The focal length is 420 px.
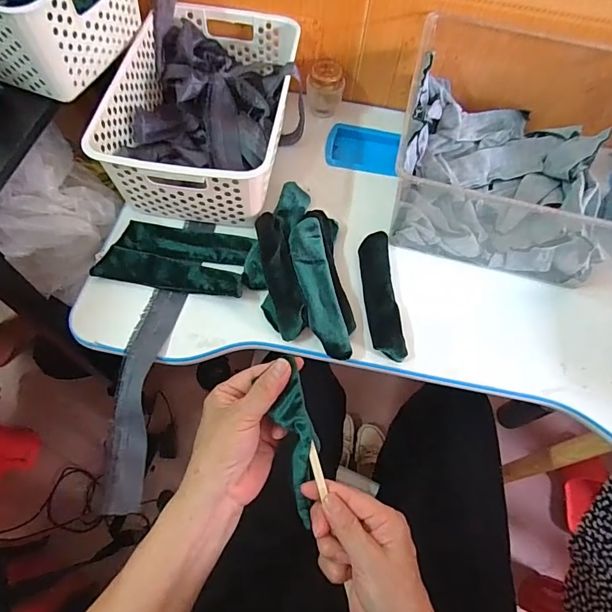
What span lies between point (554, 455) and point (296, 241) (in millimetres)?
626

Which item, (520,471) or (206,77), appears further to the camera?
(520,471)

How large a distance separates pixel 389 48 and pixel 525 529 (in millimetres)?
1131

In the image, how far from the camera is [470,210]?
1.803ft

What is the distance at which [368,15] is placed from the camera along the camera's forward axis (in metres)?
0.59

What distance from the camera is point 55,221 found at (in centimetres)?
53.5

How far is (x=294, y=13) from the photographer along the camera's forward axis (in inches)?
24.24

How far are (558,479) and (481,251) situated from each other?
84.1 cm

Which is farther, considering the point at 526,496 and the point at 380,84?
the point at 526,496

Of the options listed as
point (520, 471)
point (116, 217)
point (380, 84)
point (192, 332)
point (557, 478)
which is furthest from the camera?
point (557, 478)

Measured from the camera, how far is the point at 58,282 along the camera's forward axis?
59.2cm

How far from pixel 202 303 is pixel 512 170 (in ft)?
1.54

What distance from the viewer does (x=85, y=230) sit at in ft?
1.81

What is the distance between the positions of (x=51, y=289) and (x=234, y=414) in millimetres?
419

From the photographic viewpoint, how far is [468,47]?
1.989ft

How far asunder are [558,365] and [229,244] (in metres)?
0.43

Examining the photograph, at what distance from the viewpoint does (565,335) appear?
510 millimetres

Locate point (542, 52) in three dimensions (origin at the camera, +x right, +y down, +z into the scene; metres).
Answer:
(0.350, -0.375, 0.621)

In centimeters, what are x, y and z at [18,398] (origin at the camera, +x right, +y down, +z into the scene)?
(-73.5, 23.8, 107.4)

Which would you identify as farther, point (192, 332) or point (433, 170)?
point (433, 170)

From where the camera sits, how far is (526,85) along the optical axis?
26.47 inches

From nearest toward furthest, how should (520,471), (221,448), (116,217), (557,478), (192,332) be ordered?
1. (221,448)
2. (192,332)
3. (116,217)
4. (520,471)
5. (557,478)

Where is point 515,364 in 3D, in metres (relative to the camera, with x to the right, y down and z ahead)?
(0.271, 0.076, 0.543)
